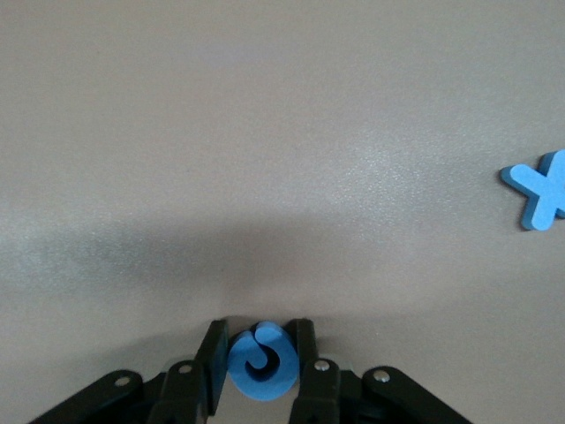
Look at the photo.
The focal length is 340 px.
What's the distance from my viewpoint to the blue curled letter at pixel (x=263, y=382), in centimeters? 14 cm
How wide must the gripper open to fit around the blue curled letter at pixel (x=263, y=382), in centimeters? 3 cm
